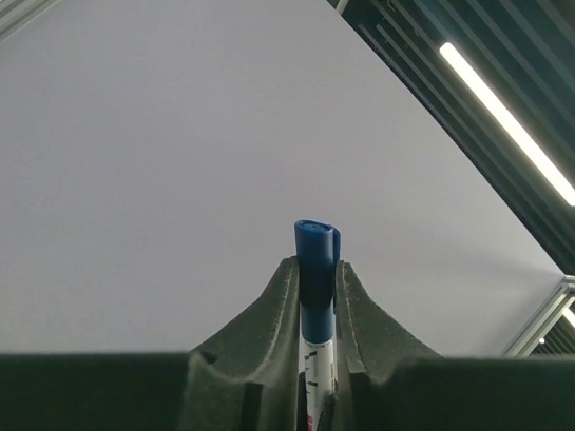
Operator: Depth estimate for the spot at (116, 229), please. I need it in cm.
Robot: 77.6 cm.
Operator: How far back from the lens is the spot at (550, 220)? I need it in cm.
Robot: 301.7 cm.
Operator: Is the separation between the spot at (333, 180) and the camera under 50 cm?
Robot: No.
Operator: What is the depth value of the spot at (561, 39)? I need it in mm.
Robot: 2135 mm.
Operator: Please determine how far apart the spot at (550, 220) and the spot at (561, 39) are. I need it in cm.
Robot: 135.9 cm.
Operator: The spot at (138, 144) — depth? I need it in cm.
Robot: 78.7 cm.
